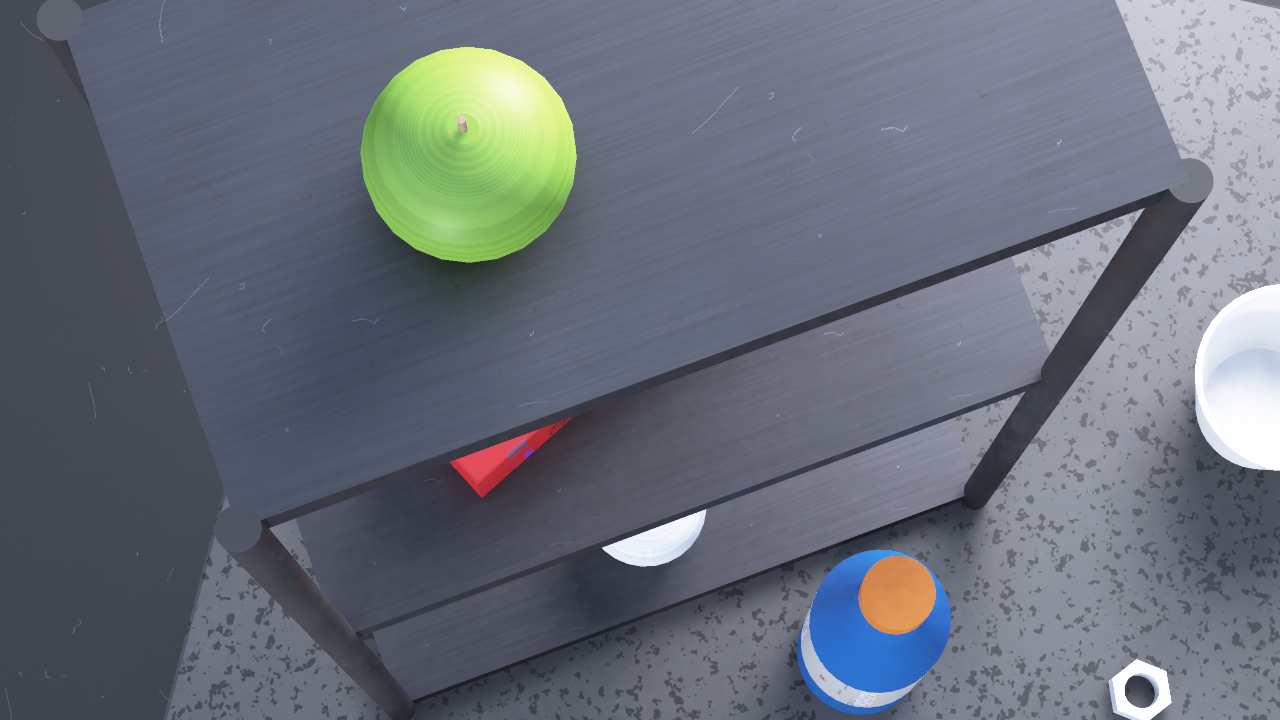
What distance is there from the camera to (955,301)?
3.960 feet

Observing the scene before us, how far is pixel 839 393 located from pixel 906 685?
8.36 inches

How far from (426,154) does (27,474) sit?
1.492 meters

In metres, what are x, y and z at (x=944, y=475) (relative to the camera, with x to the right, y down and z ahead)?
(0.144, 0.055, 1.493)

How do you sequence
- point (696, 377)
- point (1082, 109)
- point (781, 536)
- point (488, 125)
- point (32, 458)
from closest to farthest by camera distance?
1. point (488, 125)
2. point (1082, 109)
3. point (696, 377)
4. point (781, 536)
5. point (32, 458)

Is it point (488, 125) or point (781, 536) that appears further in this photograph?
point (781, 536)

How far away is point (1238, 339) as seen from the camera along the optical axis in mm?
1499

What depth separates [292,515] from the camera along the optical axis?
903 mm

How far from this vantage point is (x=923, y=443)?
4.910 ft

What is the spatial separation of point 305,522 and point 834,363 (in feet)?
0.689

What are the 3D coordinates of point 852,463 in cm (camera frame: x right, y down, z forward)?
(10.1, 4.9, 149.5)

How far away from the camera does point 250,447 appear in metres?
0.896

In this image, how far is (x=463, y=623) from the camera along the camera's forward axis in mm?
1480

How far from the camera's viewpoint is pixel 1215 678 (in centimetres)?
149.1

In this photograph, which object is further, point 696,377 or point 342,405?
point 696,377

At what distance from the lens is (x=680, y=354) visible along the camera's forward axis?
0.901 m

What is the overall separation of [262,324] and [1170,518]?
27.90 inches
